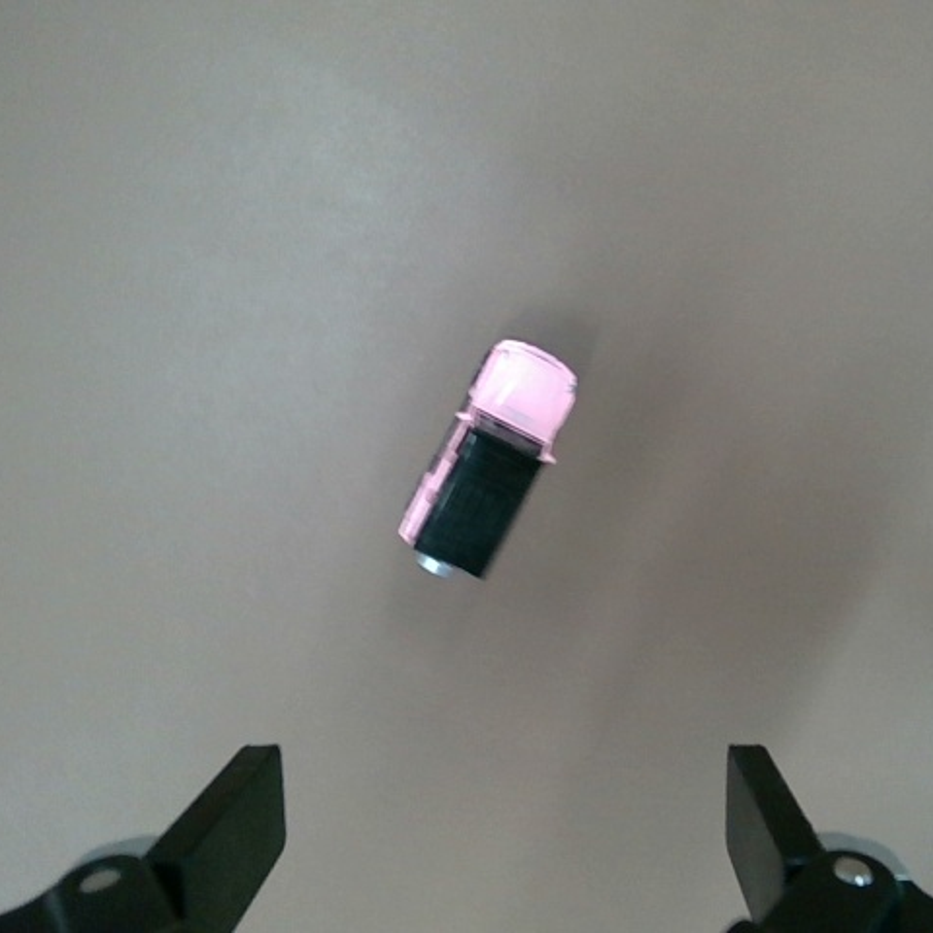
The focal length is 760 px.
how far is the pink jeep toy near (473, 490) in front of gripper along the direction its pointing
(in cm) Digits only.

22.6

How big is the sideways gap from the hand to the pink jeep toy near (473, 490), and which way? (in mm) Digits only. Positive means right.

-31

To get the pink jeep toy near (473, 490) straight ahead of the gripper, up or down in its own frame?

up

